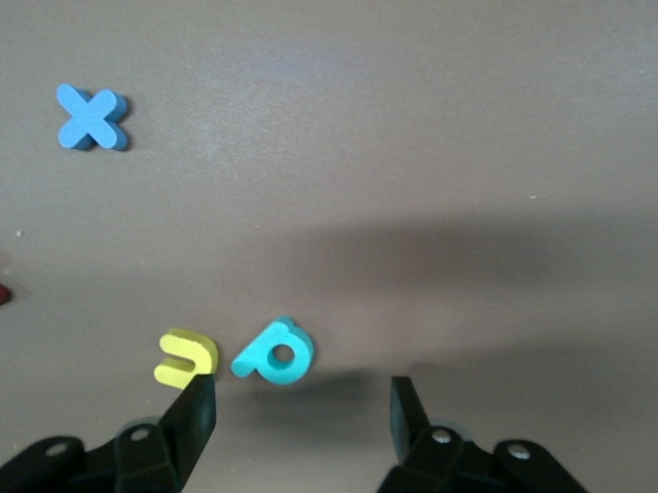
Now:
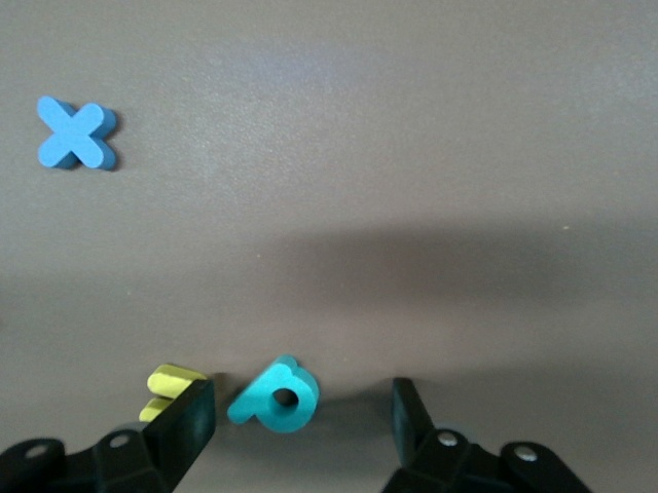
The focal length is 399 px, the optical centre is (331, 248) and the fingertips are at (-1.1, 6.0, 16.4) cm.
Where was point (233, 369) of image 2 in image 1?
[237, 329]
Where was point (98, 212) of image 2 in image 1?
[112, 188]
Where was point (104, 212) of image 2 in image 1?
[117, 188]
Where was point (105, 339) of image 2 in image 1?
[120, 305]
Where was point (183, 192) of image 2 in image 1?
[188, 170]
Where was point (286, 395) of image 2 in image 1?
[284, 350]
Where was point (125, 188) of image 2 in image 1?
[136, 166]
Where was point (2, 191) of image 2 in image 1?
[25, 171]
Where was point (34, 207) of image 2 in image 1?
[55, 186]
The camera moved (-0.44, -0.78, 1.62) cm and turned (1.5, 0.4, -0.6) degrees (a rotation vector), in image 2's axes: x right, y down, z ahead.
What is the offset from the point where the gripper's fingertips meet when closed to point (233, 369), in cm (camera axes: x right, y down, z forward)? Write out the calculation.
Same point in image 1: (237, 329)
Lens distortion: small
With the camera's turn undone = (237, 329) rotated by (-1.5, -0.4, 0.6) degrees = (233, 339)
Disparity in y = 339 − 369 = -30 px
Pixels from centre = 339 − 248 = 91 px
Depth = (focal length × move down − pixels from centre × move ahead) ÷ disparity = (399 × (-0.78) − 91 × 1.62) ÷ (-30) = (-311.22 − 147.42) ÷ (-30) = -458.64 ÷ (-30) = 15.3 cm
Right of the camera = (x − centre x) × depth ÷ focal length = (233 − 331) × 15.3 ÷ 399 = -3.8 cm
Down from the camera = (y − centre y) × depth ÷ focal length = (369 − 248) × 15.3 ÷ 399 = 4.6 cm
Offset = (right, down, depth) − fingertips = (-3.8, 4.6, 15.3) − (-1.1, 6.0, 16.4) = (-2.7, -1.4, -1.1) cm
If I closed now, would that point be between the fingertips? maybe
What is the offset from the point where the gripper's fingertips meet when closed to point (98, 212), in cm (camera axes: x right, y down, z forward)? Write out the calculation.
Same point in image 1: (112, 188)
Lens distortion: small
With the camera's turn undone = (112, 188) rotated by (-1.5, -0.4, 0.6) degrees = (110, 196)
Disparity in y = 196 − 212 = -16 px
Pixels from centre = 196 − 248 = -52 px
Depth = (focal length × move down − pixels from centre × move ahead) ÷ disparity = (399 × (-0.78) − (-52) × 1.62) ÷ (-16) = (-311.22 − (-84.24)) ÷ (-16) = -226.98 ÷ (-16) = 14.2 cm
Right of the camera = (x − centre x) × depth ÷ focal length = (98 − 331) × 14.2 ÷ 399 = -8.3 cm
Down from the camera = (y − centre y) × depth ÷ focal length = (212 − 248) × 14.2 ÷ 399 = -1.3 cm
Offset = (right, down, depth) − fingertips = (-8.3, -1.3, 14.2) − (-1.1, 6.0, 16.4) = (-7.2, -7.3, -2.2) cm
If I closed now, would that point be between the fingertips? no
